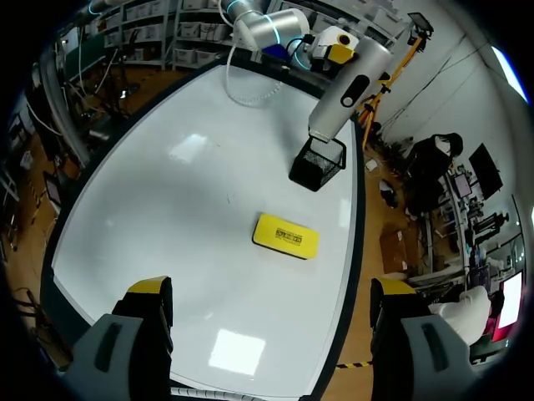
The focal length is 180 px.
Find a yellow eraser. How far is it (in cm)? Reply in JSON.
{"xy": [277, 234], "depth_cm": 28.2}
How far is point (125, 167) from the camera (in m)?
0.26
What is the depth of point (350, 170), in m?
0.45
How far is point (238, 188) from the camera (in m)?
0.32
